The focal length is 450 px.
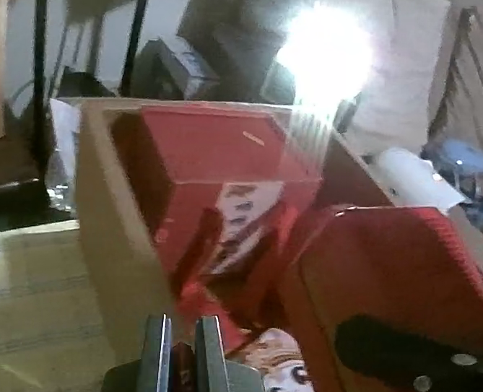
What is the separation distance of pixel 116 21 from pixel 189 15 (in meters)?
0.193

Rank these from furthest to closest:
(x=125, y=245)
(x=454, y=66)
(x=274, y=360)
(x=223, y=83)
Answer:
1. (x=454, y=66)
2. (x=223, y=83)
3. (x=274, y=360)
4. (x=125, y=245)

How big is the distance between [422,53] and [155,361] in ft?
4.011

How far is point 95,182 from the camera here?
307 millimetres

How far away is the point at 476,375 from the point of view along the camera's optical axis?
0.340ft

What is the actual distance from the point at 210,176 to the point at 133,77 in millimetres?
900

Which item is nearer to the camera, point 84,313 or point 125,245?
point 125,245

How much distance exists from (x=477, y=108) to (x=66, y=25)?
4.179ft

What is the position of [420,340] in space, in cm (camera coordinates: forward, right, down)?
(12.7, 5.8, 4.4)

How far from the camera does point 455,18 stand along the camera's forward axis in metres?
1.214

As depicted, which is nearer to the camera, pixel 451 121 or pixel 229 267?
pixel 229 267

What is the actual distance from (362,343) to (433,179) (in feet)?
2.836

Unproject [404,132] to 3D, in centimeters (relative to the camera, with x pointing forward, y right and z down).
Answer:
(116.8, 45.2, -17.6)

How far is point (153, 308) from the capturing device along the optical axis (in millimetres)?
223

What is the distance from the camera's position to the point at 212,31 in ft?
3.458

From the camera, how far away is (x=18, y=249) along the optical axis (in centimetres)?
34.3

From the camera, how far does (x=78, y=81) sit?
0.974 m

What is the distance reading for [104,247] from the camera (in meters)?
0.298

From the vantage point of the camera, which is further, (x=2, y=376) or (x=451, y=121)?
(x=451, y=121)

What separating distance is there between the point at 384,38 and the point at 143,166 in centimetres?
90.2

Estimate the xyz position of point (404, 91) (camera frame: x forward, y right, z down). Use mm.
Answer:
(1117, 437, -279)

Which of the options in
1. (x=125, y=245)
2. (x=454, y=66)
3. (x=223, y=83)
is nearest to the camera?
(x=125, y=245)

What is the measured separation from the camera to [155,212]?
0.307 m
